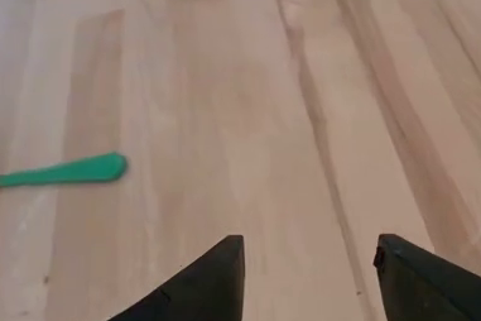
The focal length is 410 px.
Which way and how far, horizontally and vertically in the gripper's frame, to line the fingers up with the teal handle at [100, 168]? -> Left 5.3 in; down 1.2 in.
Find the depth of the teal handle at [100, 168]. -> 11.3 in.
